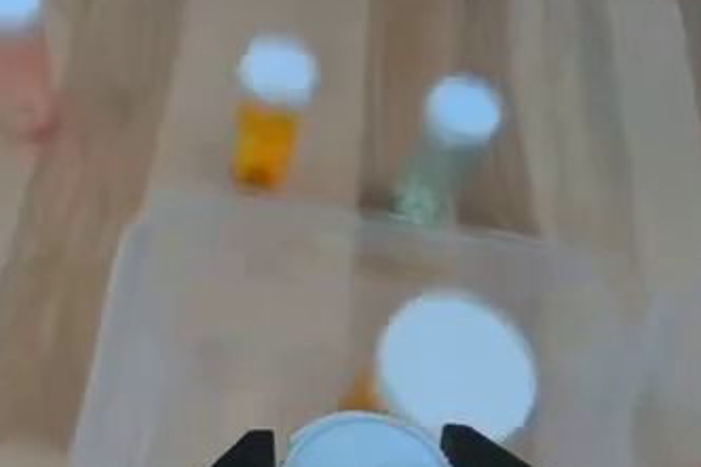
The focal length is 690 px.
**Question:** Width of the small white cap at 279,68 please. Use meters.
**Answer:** Approx. 0.027 meters

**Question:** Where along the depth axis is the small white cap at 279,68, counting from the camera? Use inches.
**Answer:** Approx. 9.2 inches

